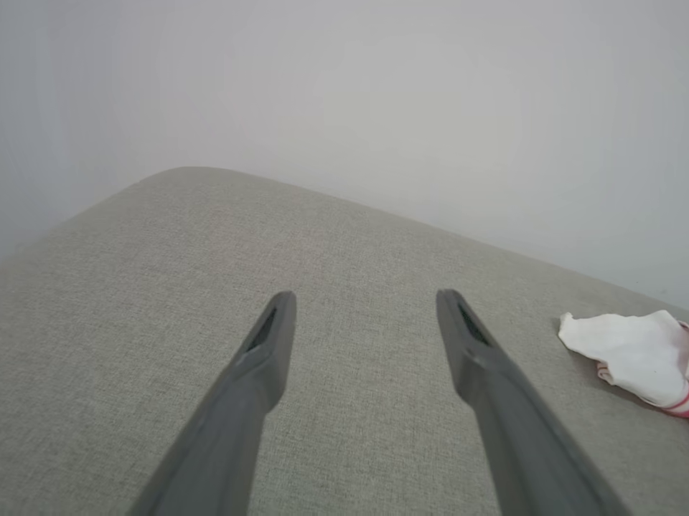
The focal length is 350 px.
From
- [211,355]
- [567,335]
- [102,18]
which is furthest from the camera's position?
[102,18]

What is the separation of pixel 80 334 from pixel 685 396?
0.456m

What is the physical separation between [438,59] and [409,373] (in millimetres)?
464

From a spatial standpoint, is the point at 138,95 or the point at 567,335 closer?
the point at 567,335

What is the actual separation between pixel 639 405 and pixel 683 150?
50.5 cm

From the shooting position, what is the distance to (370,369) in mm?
252

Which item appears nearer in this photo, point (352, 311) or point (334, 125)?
point (352, 311)

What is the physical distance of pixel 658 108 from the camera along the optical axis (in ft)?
1.623

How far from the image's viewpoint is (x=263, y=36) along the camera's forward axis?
0.519 m

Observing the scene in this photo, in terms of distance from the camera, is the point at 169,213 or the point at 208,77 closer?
the point at 169,213

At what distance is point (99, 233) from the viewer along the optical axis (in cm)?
33.0

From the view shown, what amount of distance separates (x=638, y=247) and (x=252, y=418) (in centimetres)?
79.9

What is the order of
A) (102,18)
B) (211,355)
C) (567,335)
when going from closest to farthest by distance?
(211,355) → (567,335) → (102,18)

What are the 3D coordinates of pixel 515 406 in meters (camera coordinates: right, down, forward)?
(0.031, 0.027, 0.062)

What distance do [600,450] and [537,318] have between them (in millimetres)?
126

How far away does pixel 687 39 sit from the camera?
17.37 inches

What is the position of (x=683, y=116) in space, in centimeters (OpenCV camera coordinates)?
(53.6, -22.4, 49.5)

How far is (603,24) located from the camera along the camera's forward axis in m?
0.450

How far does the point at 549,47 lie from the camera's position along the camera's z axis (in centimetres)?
47.4

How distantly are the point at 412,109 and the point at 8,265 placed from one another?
20.33 inches

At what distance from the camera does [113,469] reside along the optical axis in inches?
7.33

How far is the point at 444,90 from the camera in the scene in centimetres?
52.6

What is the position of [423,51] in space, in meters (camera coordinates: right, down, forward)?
(0.117, -0.305, 0.501)
